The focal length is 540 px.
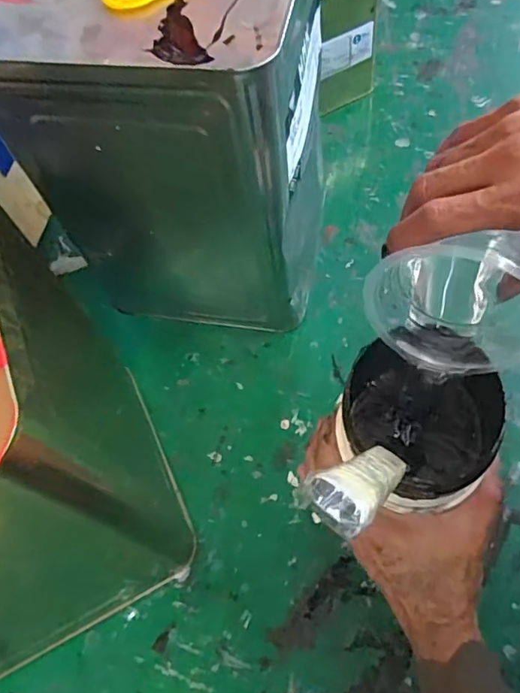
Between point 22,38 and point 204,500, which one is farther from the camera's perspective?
point 204,500

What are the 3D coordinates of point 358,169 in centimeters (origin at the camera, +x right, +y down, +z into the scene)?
(13.7, -24.7, 71.4)

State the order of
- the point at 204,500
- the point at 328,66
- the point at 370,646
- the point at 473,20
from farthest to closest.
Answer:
the point at 473,20
the point at 328,66
the point at 204,500
the point at 370,646

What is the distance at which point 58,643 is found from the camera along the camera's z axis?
508mm

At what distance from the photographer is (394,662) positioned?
1.539 ft

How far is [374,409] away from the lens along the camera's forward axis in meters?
0.413

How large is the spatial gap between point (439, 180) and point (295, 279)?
348 millimetres

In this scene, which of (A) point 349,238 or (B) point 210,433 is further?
(A) point 349,238

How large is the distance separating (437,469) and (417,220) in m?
0.183

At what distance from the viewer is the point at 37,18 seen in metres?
0.368

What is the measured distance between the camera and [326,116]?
0.761 meters

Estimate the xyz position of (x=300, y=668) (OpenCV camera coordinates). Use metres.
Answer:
(0.036, 0.266, 0.480)

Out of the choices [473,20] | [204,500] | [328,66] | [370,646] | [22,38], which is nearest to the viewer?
[22,38]

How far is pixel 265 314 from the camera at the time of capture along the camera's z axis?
24.56 inches

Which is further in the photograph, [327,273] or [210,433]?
[327,273]

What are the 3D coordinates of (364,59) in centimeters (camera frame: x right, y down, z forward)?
(14.8, -40.5, 70.6)

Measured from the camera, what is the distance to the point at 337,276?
0.642 metres

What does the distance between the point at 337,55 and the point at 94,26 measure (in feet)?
1.454

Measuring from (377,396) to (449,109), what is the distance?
0.534 m

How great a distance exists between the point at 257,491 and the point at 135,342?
0.691ft

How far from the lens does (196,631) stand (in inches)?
19.75

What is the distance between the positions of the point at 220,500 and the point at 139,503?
78mm

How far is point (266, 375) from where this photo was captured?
60.2 cm
